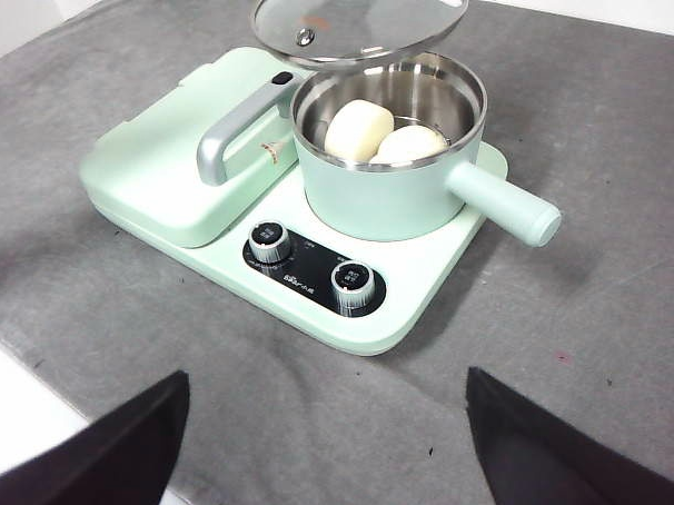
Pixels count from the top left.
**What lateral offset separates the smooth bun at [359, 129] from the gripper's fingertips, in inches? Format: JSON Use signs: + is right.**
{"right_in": 1.1}

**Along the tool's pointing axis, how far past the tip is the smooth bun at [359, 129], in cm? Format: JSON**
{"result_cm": 32.2}

